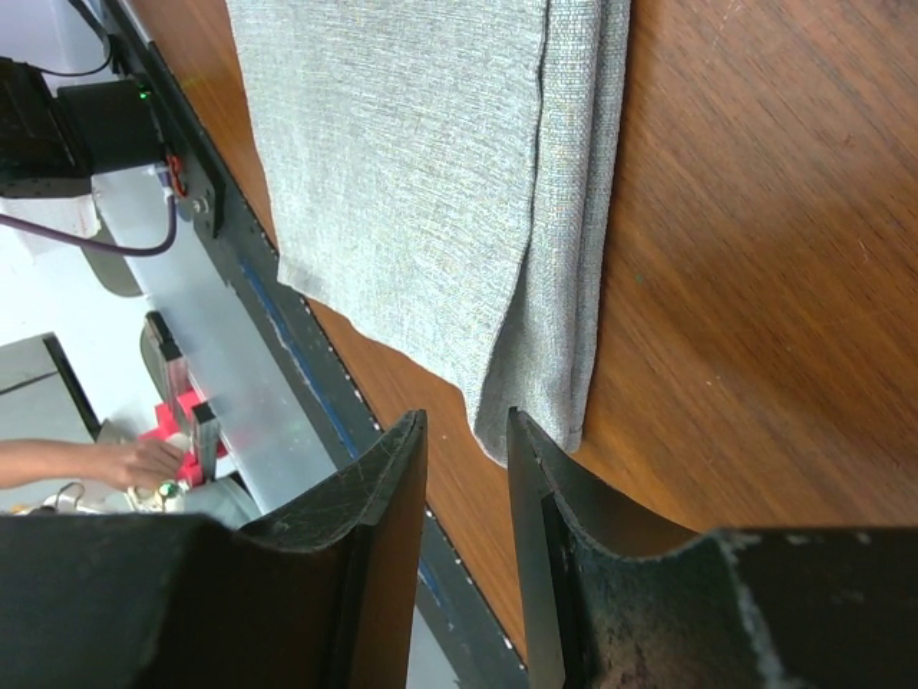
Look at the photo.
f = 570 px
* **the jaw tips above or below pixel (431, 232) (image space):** Below.
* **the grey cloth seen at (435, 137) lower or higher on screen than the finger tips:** Higher.
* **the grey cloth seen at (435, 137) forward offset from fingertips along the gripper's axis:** 10.4 cm.
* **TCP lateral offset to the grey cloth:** Left 1.1 cm.
